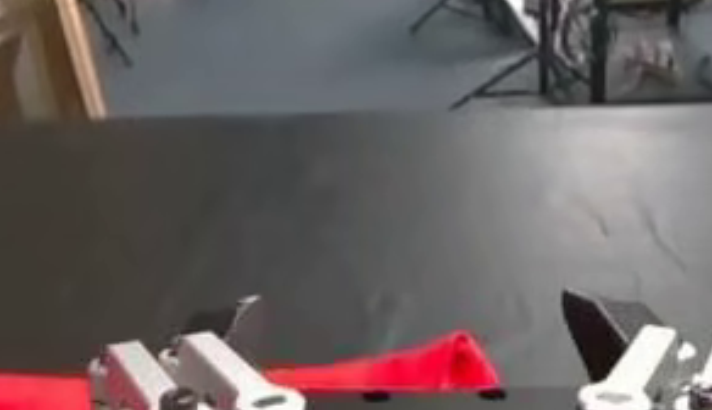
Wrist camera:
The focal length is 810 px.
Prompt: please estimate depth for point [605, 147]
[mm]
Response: 557

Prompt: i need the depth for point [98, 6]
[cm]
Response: 418.8

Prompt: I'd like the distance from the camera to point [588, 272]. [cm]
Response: 43.7

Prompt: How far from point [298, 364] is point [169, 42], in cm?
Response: 344.1

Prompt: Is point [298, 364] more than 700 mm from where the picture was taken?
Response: No.

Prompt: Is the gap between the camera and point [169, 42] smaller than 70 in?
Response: No.

